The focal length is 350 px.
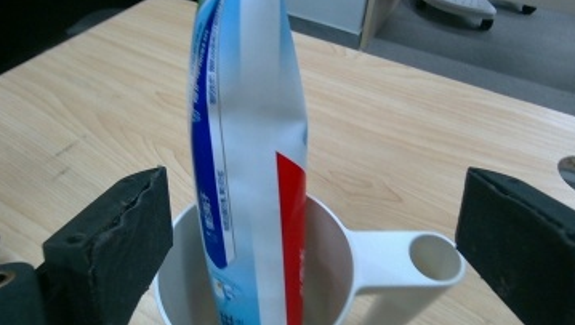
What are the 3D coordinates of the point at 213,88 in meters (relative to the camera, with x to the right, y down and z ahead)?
(-0.022, -0.022, 0.105)

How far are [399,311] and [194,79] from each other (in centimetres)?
13.1

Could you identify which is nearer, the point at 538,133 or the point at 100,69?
the point at 538,133

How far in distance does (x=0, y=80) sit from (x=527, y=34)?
2010 millimetres

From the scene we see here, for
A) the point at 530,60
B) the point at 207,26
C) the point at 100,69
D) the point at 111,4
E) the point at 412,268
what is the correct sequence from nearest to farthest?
the point at 207,26
the point at 412,268
the point at 100,69
the point at 111,4
the point at 530,60

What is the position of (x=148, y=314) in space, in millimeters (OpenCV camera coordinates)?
(-84, 92, 209)

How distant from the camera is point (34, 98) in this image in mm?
343

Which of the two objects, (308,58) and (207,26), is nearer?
(207,26)

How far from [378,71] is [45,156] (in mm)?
335

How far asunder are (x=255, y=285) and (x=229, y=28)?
0.304 ft

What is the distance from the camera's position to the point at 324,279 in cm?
15.7

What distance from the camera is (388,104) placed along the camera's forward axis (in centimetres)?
34.8

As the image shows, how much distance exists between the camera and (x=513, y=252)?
0.245ft

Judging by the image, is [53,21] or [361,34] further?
[361,34]

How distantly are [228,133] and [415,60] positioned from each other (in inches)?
60.84

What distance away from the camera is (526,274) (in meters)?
0.07

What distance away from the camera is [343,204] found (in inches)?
10.51

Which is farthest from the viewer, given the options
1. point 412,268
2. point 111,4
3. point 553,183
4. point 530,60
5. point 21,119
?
point 530,60

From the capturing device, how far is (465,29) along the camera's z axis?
1.66 meters

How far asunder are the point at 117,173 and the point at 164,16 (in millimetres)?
269

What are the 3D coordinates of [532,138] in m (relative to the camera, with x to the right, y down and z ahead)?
(0.227, -0.022, 0.322)

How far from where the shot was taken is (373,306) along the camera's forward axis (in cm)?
17.7

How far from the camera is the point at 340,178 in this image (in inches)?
11.17
